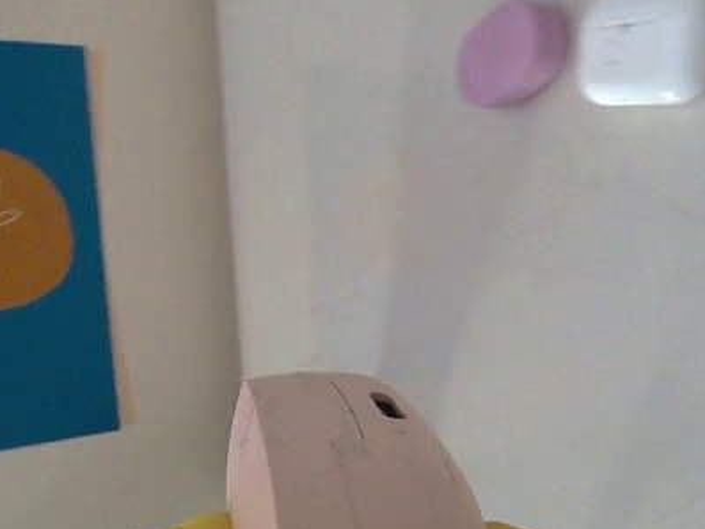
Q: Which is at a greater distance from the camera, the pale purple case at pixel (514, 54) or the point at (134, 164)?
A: point at (134, 164)
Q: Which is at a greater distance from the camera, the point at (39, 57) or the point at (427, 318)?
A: point at (39, 57)
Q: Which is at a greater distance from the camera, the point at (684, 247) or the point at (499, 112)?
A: point at (499, 112)
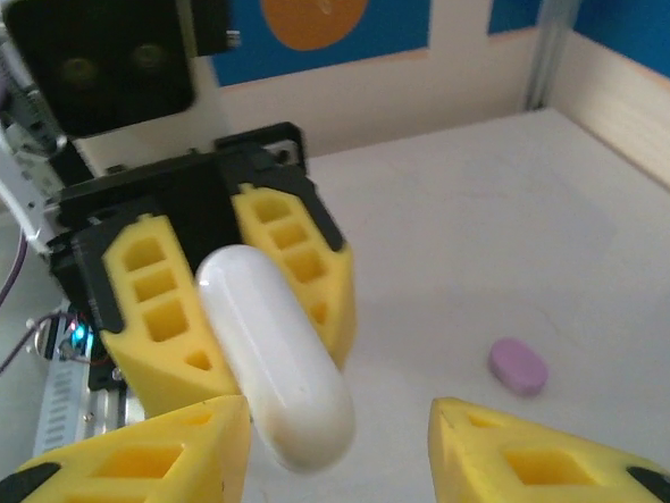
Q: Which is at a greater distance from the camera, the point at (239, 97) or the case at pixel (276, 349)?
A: point at (239, 97)
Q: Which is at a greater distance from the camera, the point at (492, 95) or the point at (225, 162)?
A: point at (492, 95)
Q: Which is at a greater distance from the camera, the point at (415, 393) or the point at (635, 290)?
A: point at (635, 290)
